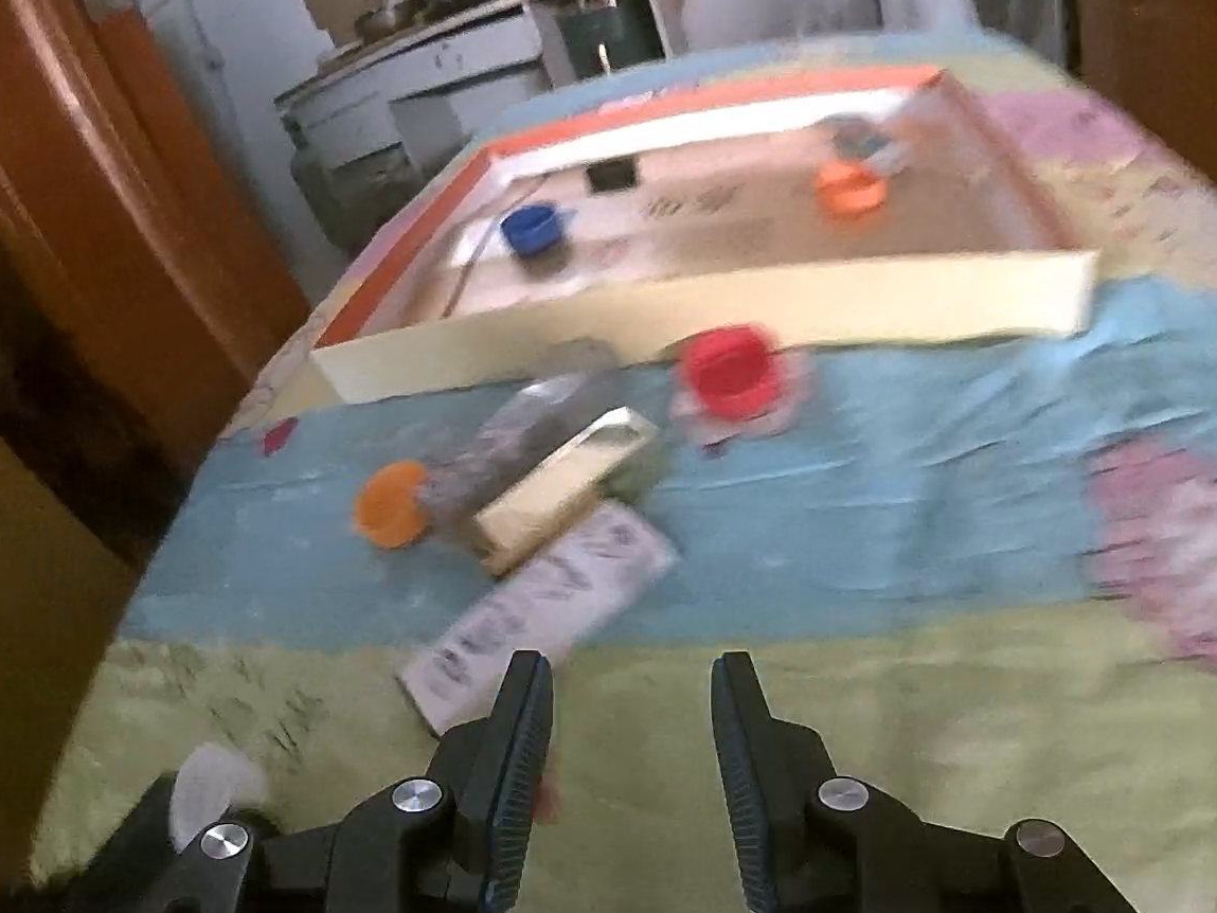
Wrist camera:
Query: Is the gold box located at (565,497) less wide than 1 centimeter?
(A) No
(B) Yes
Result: A
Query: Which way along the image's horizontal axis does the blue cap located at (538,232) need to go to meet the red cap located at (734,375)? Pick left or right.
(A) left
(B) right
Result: B
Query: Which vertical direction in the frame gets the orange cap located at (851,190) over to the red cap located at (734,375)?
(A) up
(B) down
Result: B
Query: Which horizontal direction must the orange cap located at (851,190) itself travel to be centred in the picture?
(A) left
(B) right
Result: A
